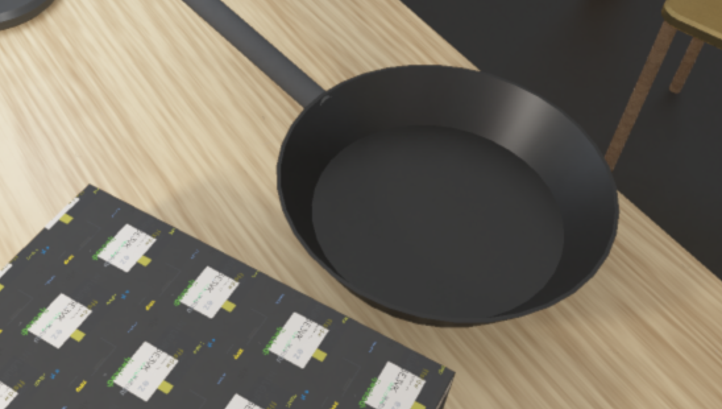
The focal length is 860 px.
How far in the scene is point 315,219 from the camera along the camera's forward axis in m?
0.632

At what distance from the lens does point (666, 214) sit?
76.52 inches

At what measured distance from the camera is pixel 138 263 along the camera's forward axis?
0.528 m

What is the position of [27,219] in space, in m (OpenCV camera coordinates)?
(-0.244, 0.011, 0.614)

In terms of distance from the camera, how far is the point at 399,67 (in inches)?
26.98

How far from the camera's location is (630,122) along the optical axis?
1.862 metres

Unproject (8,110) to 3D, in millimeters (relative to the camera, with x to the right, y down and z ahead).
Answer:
(-287, -77, 683)

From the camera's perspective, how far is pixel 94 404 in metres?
0.465

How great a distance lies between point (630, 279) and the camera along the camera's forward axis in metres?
0.627

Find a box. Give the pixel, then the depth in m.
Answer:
[158,381], 0.478 m

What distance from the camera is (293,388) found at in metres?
0.483

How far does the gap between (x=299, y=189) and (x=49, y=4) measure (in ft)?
1.058

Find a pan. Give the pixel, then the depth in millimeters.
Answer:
(434, 184), 664 millimeters
